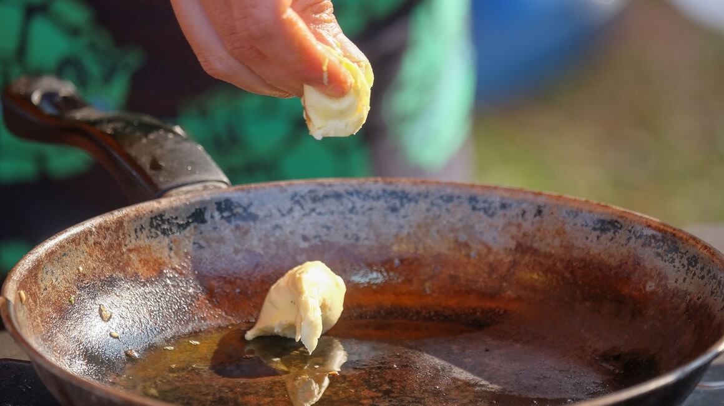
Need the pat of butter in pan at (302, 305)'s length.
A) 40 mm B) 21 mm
A) 40 mm

